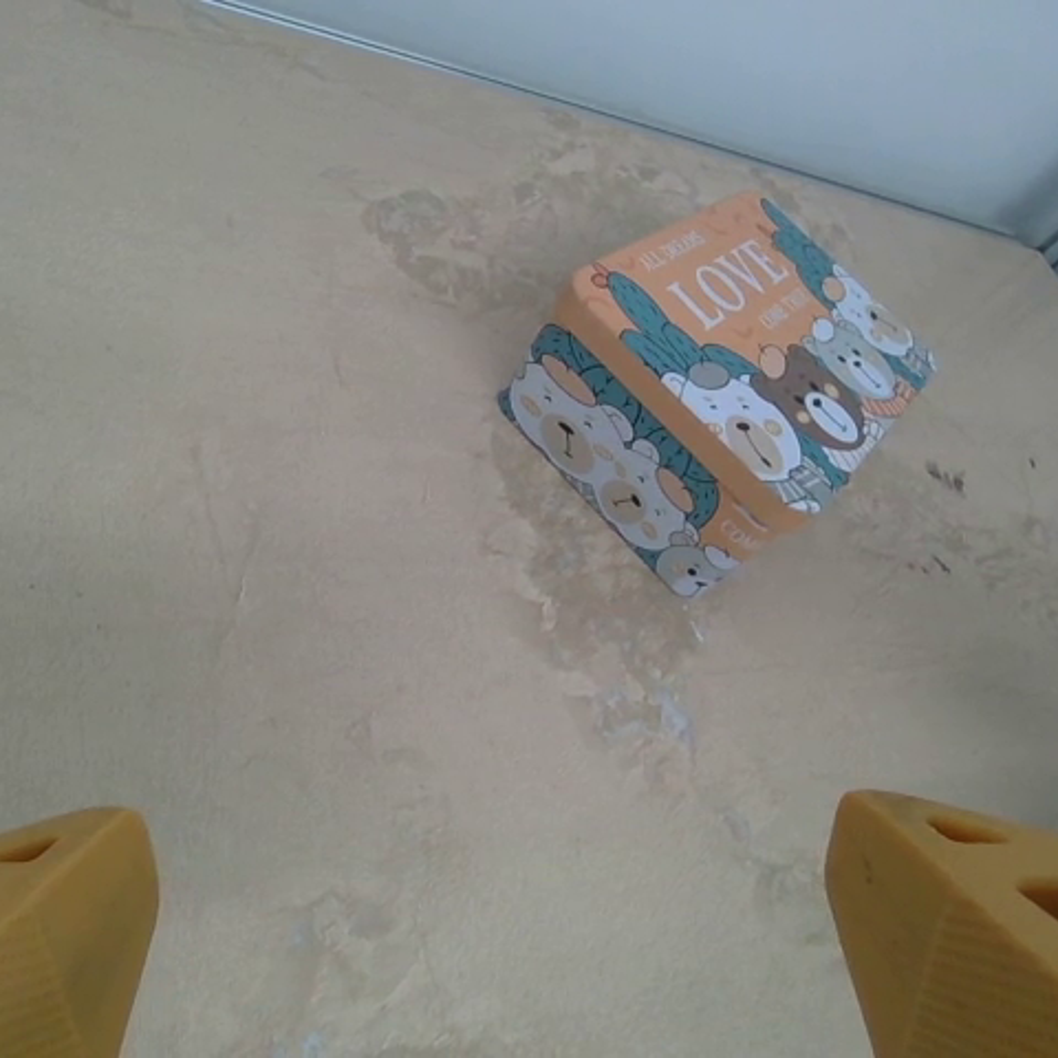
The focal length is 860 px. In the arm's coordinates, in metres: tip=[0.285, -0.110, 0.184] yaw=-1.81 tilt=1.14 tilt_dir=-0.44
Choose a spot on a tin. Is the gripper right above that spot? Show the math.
Tin: at (717, 397)
Going straight down, the gripper lands at: (216, 1016)
Error right in the picture ≈ 0.135 m
Error up in the picture ≈ 0.203 m
Picture right, in the arm's axes = (cos(yaw), sin(yaw)) = (cos(-1.81), sin(-1.81)) = (-0.237, -0.972)
Picture up, in the arm's axes = (-sin(yaw), cos(yaw)) = (0.972, -0.237)
Move = error right × picture right + error up × picture up = 0.135 × (-0.237, -0.972) + 0.203 × (0.972, -0.237) = (0.165, -0.179) m
Goal = tip + move = (0.285, -0.110) + (0.165, -0.179) = (0.450, -0.289) m
Distance to move = √(0.165² + (-0.179)²) = 0.243 m
Lined up (within 0.02 m)? 0.243 ≥ 0.02, so no
